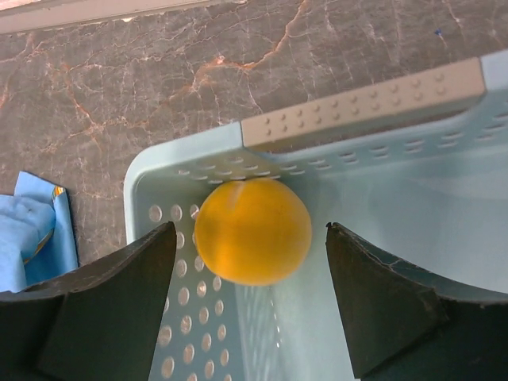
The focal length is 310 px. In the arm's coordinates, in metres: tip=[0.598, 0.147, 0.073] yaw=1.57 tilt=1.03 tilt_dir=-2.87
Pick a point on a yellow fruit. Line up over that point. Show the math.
Yellow fruit: at (252, 224)
Where the gripper would land: (250, 226)
Gap right in the picture ≈ 0.002 m
Gap up in the picture ≈ 0.001 m
Picture right, in the arm's axes = (cos(yaw), sin(yaw)) = (cos(1.57), sin(1.57)) = (0.001, 1.000)
Picture up, in the arm's axes = (-sin(yaw), cos(yaw)) = (-1.000, 0.001)
Move = gap right · picture right + gap up · picture up = 0.002 · (0.001, 1.000) + 0.001 · (-1.000, 0.001) = (-0.001, 0.002) m
Target = tip + move = (0.598, 0.147) + (-0.001, 0.002) = (0.597, 0.149) m
Distance to move = √((-0.001)² + 0.002²) = 0.002 m
Lined up already (within 0.02 m)? 0.002 < 0.02, so yes
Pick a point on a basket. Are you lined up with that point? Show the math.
Basket: at (421, 188)
Where the gripper would land: (250, 226)
Gap right in the picture ≈ 0.078 m
Gap up in the picture ≈ 0.019 m
Picture right, in the arm's axes = (cos(yaw), sin(yaw)) = (cos(1.57), sin(1.57)) = (0.001, 1.000)
Picture up, in the arm's axes = (-sin(yaw), cos(yaw)) = (-1.000, 0.001)
Move = gap right · picture right + gap up · picture up = 0.078 · (0.001, 1.000) + 0.019 · (-1.000, 0.001) = (-0.019, 0.078) m
Target = tip + move = (0.598, 0.147) + (-0.019, 0.078) = (0.579, 0.225) m
Distance to move = √((-0.019)² + 0.078²) = 0.080 m
Lined up (within 0.02 m)? 0.080 ≥ 0.02, so no
